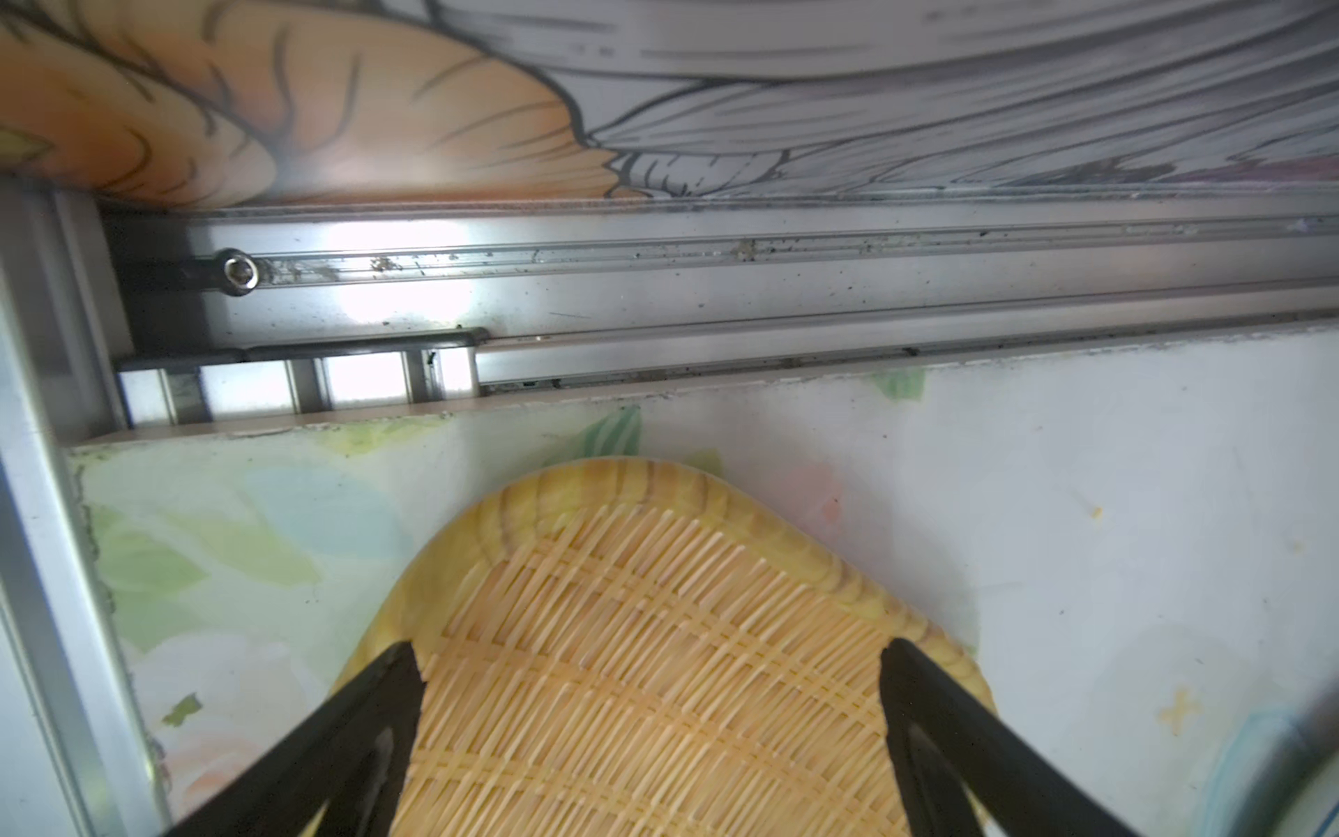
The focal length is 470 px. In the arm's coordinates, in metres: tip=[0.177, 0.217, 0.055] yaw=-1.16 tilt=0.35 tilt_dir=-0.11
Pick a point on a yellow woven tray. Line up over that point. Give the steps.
Yellow woven tray: pixel (648, 643)
Spot straight below the gripper: (627, 588)
Gap right in the image ≈ 0.006 m
Gap up in the image ≈ -0.019 m
Image right, in the arm's axes = (cos(yaw), sin(yaw)) = (cos(-1.16), sin(-1.16)) = (0.399, -0.917)
Image up, in the arm's axes = (-sin(yaw), cos(yaw)) = (0.917, 0.399)
Move = gap right × image right + gap up × image up = 0.006 × (0.399, -0.917) + (-0.019) × (0.917, 0.399) = (-0.015, -0.013) m
Target = tip + move = (0.177, 0.217) + (-0.015, -0.013) = (0.162, 0.204) m
Distance to move = √((-0.015)² + (-0.013)²) = 0.01985 m
Lined up to begin with (within 0.02 m)? 0.01985 < 0.02, so yes
